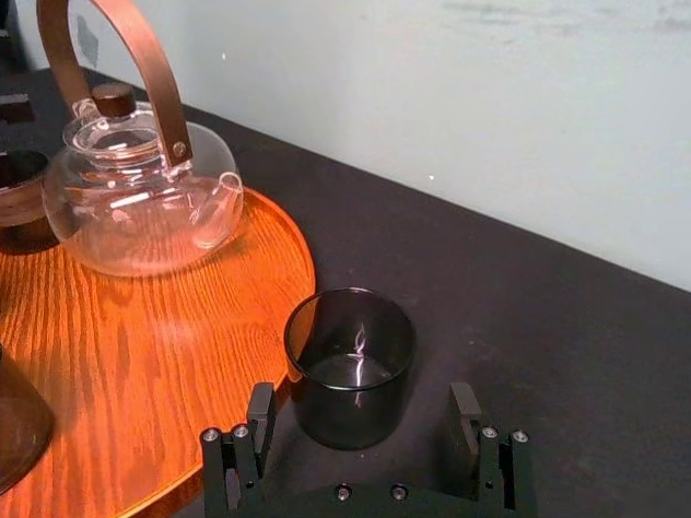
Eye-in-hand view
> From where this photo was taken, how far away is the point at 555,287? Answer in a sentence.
From the viewpoint of this photo, the point at 555,287 is 0.317 meters away.
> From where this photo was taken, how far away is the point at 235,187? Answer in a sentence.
From the viewpoint of this photo, the point at 235,187 is 0.272 meters away.
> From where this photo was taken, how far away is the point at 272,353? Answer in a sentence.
From the viewpoint of this photo, the point at 272,353 is 0.270 meters away.
